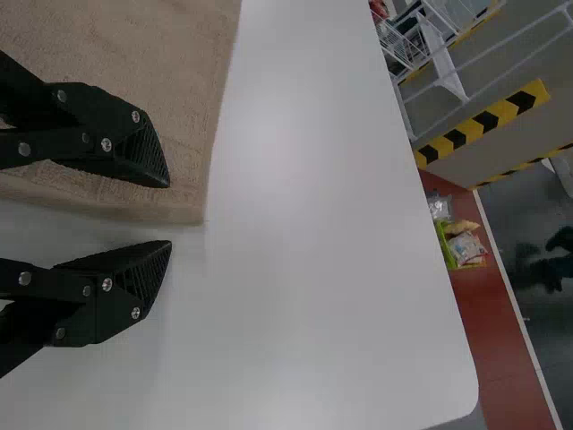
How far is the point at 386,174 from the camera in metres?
0.391

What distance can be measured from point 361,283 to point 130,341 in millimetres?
182

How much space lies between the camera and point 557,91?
5.810 ft

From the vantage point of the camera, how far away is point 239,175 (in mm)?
258

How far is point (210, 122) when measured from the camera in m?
0.260

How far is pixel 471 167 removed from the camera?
2417mm

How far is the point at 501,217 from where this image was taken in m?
3.038

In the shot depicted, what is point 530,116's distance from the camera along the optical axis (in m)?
1.938

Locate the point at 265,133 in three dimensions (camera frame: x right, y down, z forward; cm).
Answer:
(-2.1, -6.7, 29.4)

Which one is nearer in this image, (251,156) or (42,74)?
(42,74)

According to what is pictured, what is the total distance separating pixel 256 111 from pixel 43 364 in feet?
0.743

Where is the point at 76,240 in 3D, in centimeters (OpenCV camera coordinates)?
(-10.6, 1.4, 17.3)

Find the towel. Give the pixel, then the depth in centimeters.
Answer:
[161,54], 25.8 centimeters

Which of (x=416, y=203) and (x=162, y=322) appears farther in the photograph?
(x=416, y=203)

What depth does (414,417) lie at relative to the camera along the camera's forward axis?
26.8cm

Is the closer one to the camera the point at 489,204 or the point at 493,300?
the point at 493,300

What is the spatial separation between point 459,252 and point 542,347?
1.440 metres

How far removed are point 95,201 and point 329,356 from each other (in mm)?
176
